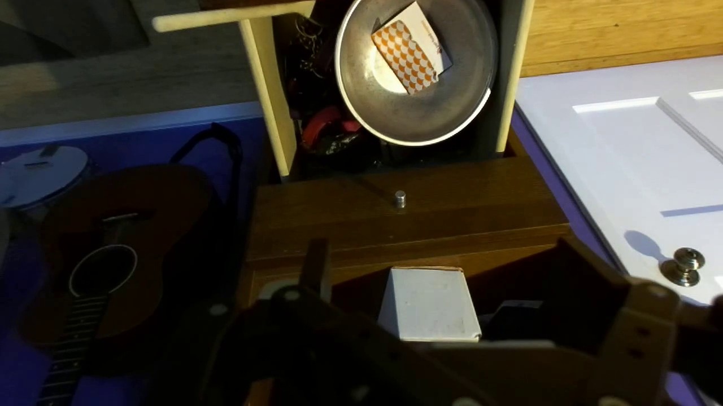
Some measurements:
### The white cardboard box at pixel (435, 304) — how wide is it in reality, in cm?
Approximately 9.8 centimetres.

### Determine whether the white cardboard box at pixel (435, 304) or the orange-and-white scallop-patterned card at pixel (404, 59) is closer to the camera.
The white cardboard box.

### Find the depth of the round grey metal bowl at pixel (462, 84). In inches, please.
Approximately 20.9 inches.

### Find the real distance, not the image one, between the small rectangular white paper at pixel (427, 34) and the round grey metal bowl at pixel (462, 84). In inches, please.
Approximately 3.0 inches.

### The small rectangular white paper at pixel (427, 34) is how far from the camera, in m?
Approximately 0.525 metres.

